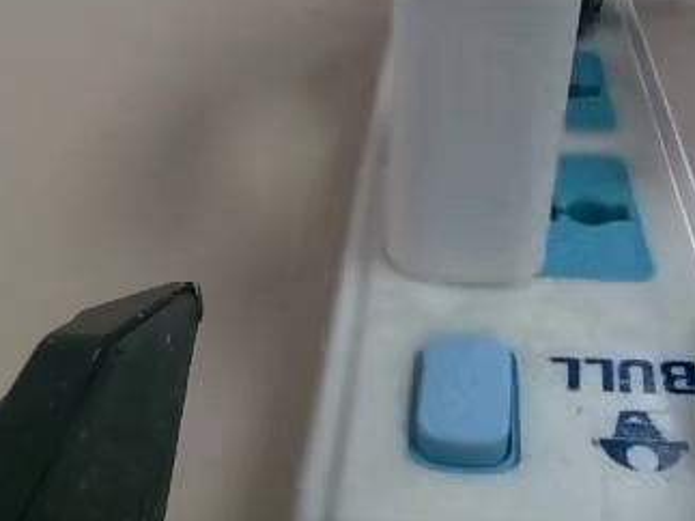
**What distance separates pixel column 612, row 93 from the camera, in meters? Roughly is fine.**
Close to 0.16 m.

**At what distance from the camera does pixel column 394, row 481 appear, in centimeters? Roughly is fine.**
The camera is 10 cm from pixel column 394, row 481.

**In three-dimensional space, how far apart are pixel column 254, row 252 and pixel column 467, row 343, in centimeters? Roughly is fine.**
The distance is about 8 cm.

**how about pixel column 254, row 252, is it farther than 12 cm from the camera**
Yes.

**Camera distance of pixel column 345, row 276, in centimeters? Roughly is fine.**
Approximately 13 cm.

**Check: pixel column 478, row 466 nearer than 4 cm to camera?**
No.

